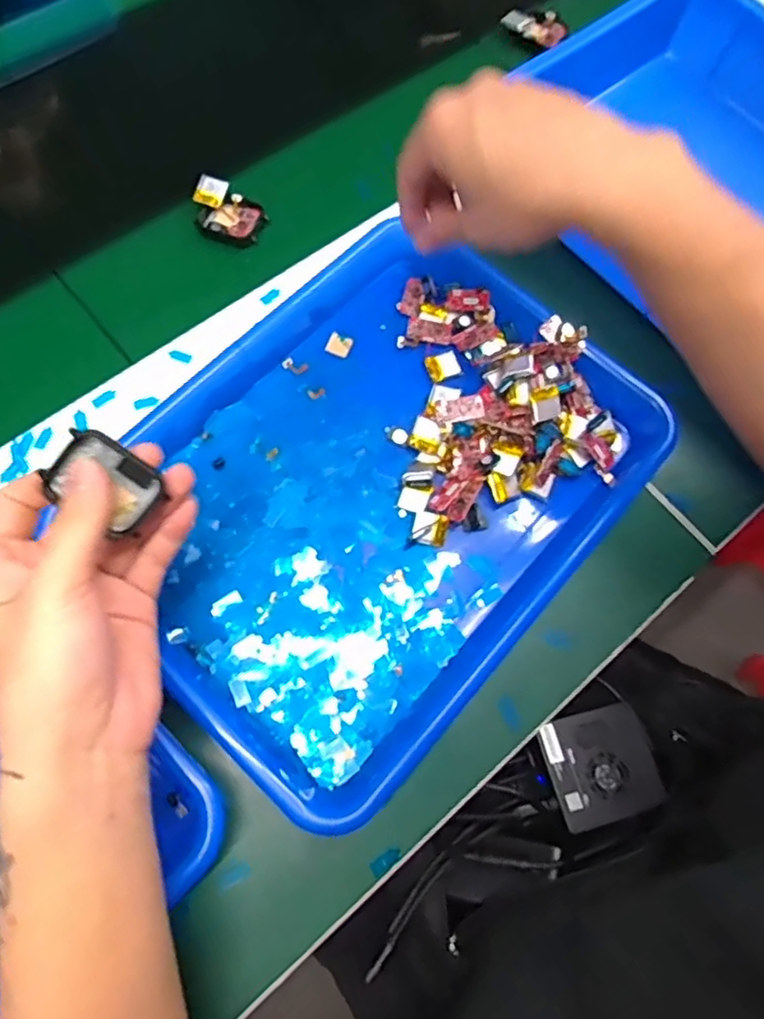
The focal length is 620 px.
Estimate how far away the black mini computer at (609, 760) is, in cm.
43.2
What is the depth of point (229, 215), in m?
0.446
